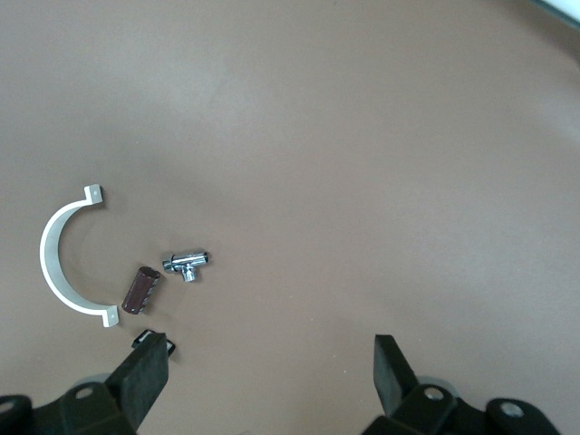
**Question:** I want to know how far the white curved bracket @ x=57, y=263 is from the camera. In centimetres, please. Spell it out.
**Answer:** Fifty-one centimetres

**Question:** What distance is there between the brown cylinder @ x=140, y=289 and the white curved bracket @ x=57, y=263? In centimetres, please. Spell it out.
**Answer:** Fourteen centimetres

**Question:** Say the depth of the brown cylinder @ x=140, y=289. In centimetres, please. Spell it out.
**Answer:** Forty-seven centimetres

